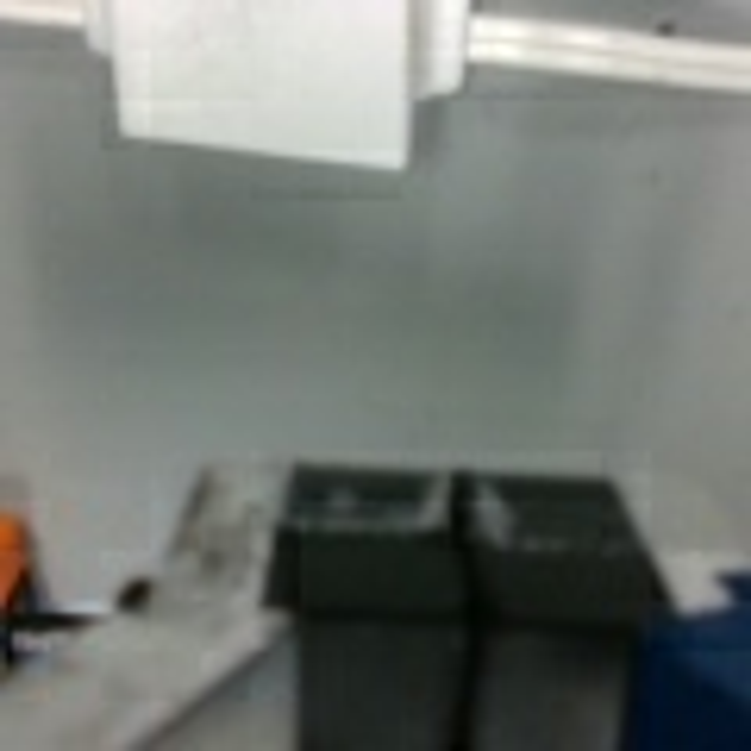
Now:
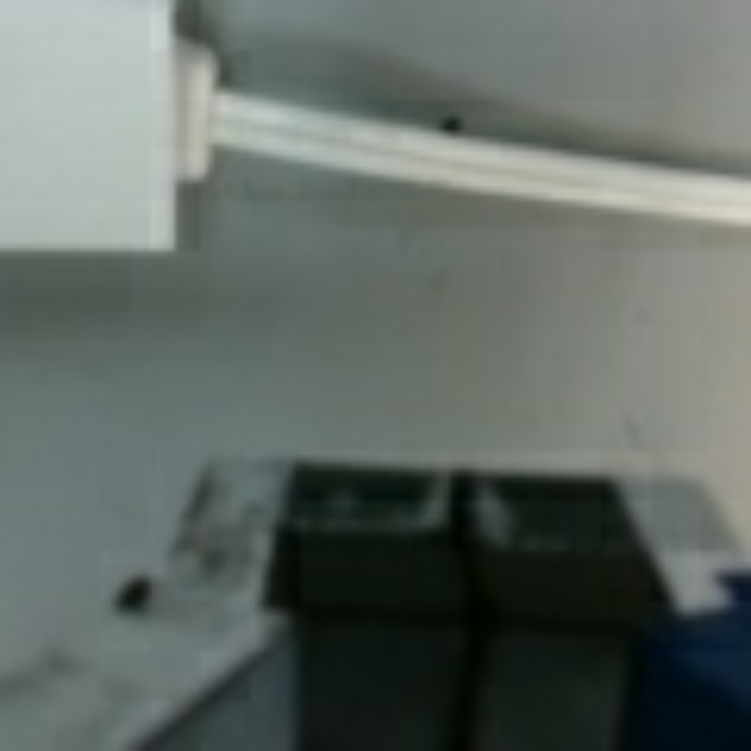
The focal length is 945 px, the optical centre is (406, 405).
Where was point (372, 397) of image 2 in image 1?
[590, 290]
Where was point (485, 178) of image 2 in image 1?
[699, 71]
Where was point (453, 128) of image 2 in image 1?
[669, 31]
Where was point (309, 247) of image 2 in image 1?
[538, 154]
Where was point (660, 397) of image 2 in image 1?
out of view
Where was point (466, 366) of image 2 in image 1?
[676, 257]
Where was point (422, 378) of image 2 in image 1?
[636, 271]
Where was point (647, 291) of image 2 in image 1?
out of view
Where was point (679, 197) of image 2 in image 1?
out of view
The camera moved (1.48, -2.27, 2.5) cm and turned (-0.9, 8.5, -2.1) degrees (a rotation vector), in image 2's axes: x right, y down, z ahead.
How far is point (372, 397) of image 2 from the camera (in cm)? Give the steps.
Same point in image 1: (590, 290)
Lens distortion: small
Without the rotation = (590, 290) rotated by (0.9, -8.5, 2.1) degrees = (452, 281)
Shift in y = 281 - 397 = -116 px
Pixels from centre = 281 - 405 = -124 px
Depth = (focal length · move down - pixels from centre · move ahead) / shift = (945 · (-2.27) - (-124) · 2.5) / (-116) = (-2145.15 - (-310)) / (-116) = -1835.15 / (-116) = 15.8 cm
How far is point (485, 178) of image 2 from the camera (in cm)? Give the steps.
Same point in image 1: (699, 71)
Lens distortion: small
Without the rotation = (699, 71) rotated by (0.9, -8.5, 2.1) degrees = (564, 74)
Shift in y = 74 - 178 = -104 px
Pixels from centre = 74 - 405 = -331 px
Depth = (focal length · move down - pixels from centre · move ahead) / shift = (945 · (-2.27) - (-331) · 2.5) / (-104) = (-2145.15 - (-827.5)) / (-104) = -1317.65 / (-104) = 12.7 cm
